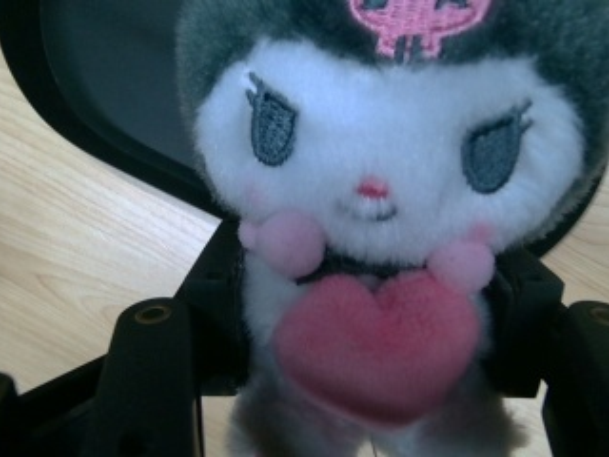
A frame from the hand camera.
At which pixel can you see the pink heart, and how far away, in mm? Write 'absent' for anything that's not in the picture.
(377,345), 66 mm

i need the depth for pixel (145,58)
224 mm.

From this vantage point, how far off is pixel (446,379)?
66 mm.

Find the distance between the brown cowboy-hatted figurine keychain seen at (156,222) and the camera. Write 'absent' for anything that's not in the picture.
absent

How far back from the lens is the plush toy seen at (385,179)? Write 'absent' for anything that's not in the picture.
64 mm.

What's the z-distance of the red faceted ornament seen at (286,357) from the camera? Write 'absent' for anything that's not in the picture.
absent

